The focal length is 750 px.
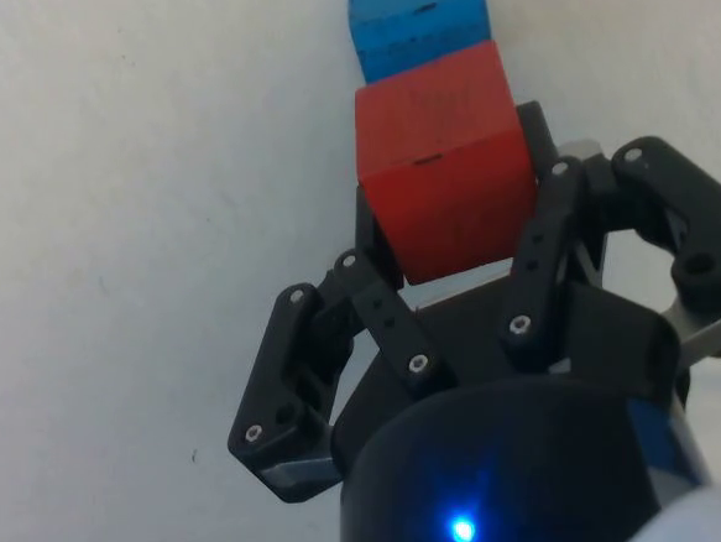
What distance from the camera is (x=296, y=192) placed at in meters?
0.39

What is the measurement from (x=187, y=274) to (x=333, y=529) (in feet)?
0.97

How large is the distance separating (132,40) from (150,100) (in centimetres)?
2.9

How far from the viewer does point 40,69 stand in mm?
339

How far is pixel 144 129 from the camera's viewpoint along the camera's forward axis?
359 millimetres

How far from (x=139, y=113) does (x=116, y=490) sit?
0.34 m

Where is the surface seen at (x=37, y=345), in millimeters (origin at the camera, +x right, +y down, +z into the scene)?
(-197, 46, 463)

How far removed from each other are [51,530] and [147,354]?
24.5 cm

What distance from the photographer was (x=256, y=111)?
0.35m

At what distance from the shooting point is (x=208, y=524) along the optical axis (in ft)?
2.00

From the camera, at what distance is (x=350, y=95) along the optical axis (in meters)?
0.35

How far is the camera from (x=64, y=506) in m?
0.59

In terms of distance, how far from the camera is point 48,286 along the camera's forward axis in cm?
43.0

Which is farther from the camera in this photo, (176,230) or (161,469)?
(161,469)

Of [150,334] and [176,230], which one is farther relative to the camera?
[150,334]

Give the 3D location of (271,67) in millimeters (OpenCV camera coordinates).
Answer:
(-40, -91, 338)

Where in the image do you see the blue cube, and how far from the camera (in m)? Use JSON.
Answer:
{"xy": [413, 21], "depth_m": 0.273}

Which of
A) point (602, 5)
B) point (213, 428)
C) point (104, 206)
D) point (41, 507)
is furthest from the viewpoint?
point (41, 507)
